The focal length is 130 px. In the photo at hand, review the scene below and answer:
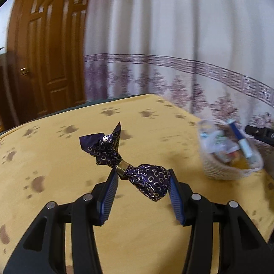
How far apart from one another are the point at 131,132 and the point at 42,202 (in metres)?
0.281

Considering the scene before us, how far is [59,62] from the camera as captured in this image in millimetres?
856

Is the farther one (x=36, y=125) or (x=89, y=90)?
(x=89, y=90)

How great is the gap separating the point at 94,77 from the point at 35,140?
0.679 meters

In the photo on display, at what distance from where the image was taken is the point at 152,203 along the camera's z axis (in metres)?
0.201

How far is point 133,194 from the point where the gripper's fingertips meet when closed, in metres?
0.106

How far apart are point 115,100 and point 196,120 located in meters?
0.332

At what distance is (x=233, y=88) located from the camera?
0.264m

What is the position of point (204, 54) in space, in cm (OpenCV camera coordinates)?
(22.1, -28.0, 32.7)

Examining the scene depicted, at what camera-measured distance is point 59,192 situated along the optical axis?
0.650ft

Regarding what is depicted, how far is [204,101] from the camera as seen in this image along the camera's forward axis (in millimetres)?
404

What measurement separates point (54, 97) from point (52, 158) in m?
1.032

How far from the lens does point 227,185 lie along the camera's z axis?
0.223 m

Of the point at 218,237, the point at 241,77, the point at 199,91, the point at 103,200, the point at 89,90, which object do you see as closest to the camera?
the point at 103,200

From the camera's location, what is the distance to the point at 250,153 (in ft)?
0.611

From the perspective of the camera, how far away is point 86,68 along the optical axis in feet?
2.722

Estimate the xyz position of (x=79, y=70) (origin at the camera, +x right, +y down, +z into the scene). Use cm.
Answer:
(-53.2, -61.3, 100.6)

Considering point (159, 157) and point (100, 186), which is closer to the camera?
point (100, 186)

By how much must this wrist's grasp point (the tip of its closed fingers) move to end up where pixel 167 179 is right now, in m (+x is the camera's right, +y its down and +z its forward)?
(0.021, 0.000, -0.025)

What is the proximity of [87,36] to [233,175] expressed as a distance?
3.589 feet

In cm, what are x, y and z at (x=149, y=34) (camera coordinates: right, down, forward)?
(5.7, -50.6, 49.3)

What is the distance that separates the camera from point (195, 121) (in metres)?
0.428

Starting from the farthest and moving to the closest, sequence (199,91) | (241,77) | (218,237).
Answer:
(199,91) → (241,77) → (218,237)

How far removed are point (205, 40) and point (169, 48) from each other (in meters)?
0.174

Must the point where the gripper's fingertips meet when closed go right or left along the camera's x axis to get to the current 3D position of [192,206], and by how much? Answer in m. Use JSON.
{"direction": "right", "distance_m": 0.030}

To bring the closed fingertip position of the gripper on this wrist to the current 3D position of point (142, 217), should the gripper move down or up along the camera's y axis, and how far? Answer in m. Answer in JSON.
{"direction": "down", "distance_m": 0.092}

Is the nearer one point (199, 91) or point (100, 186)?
point (100, 186)
